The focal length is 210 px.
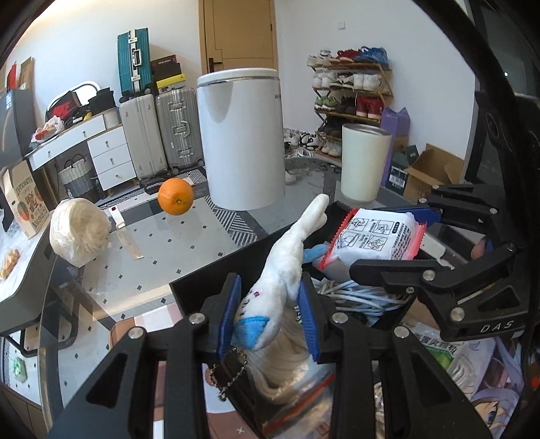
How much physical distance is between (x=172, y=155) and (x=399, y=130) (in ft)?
5.815

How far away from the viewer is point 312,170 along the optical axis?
18.85 inches

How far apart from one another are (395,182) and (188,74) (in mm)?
2127

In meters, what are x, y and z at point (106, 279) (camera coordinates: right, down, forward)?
(-0.231, 0.083, 0.218)

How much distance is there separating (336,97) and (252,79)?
5.508 feet

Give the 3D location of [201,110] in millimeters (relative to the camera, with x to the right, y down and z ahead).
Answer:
(-101, -163, 269)

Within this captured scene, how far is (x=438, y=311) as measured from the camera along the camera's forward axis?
0.066 meters

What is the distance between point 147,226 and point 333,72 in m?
1.727

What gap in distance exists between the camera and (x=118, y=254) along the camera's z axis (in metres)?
0.261

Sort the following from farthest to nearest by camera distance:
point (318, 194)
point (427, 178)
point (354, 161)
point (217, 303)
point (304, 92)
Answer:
point (304, 92) → point (427, 178) → point (318, 194) → point (354, 161) → point (217, 303)

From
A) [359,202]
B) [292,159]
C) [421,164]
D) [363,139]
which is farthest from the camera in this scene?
[421,164]

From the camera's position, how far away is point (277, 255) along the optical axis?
121 millimetres

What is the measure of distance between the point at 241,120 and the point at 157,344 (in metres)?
0.277

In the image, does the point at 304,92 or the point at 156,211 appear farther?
the point at 304,92

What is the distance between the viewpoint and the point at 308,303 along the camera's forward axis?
9.0cm

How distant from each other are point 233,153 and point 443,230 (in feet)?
1.226

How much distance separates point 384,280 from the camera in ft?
0.323

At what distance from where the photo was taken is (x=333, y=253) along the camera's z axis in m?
0.139

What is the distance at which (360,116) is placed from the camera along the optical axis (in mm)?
1302

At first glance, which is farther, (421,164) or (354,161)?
(421,164)

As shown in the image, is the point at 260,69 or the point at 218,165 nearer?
the point at 260,69

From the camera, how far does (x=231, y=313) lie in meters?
0.087

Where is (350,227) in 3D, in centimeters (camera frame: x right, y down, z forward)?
(5.9, 0.6, 14.4)
